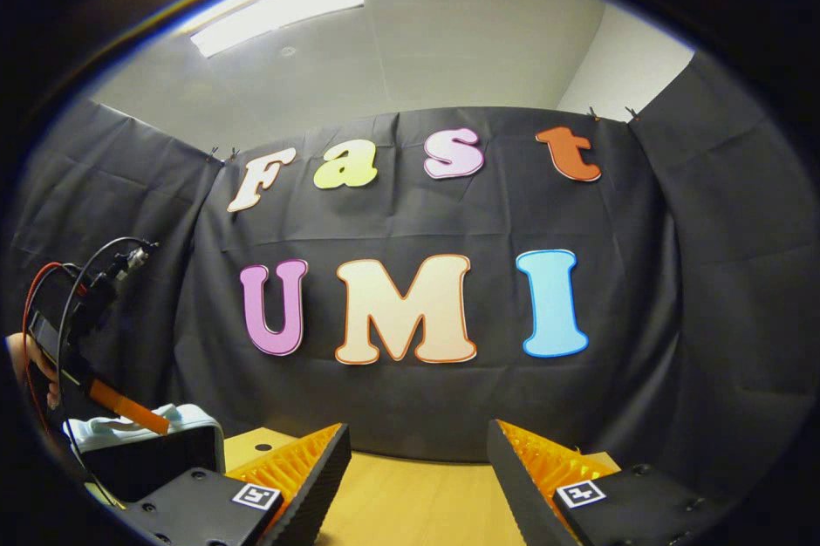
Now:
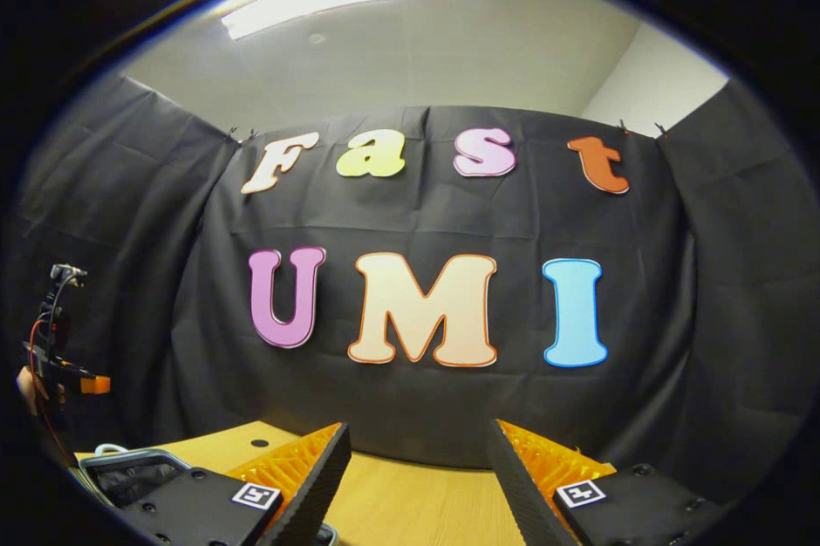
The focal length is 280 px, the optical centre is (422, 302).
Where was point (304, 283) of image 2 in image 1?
[290, 294]
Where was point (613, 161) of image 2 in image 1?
[583, 149]
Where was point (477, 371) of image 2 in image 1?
[459, 366]
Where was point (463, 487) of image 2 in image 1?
[455, 480]
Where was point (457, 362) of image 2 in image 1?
[438, 358]
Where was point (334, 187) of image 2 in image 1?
[313, 200]
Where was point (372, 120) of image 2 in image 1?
[345, 131]
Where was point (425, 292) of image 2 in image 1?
[403, 294]
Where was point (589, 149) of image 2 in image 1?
[557, 140]
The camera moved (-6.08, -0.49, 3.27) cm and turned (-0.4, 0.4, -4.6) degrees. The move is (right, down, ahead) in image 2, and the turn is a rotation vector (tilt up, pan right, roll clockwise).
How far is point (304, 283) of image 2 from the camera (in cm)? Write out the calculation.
Same point in image 1: (290, 294)
Lens distortion: too large to triangulate
Depth by eye ≈ 73.5 cm
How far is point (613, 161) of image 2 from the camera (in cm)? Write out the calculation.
Same point in image 1: (583, 149)
Lens distortion: too large to triangulate
Depth by eye ≈ 69.5 cm
